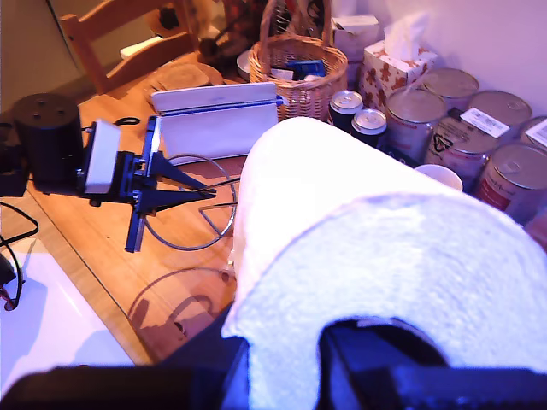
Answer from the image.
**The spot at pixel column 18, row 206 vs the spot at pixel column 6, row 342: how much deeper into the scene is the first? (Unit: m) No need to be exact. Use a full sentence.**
The spot at pixel column 18, row 206 sits deeper in the scene than the spot at pixel column 6, row 342, by 0.16 m.

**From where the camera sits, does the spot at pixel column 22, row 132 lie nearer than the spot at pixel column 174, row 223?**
Yes.

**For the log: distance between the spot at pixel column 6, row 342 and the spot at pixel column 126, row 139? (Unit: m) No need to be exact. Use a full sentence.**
As the crow flies, the spot at pixel column 6, row 342 to the spot at pixel column 126, row 139 is 0.44 m.

